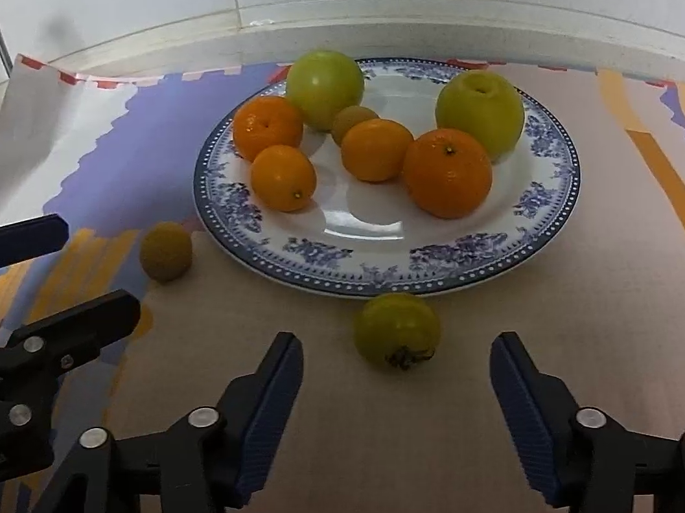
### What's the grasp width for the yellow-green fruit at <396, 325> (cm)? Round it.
Probably around 3cm.

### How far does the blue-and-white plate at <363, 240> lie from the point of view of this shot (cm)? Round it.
Its depth is about 18cm.

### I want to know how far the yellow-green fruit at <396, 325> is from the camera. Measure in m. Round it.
Depth: 0.13m.

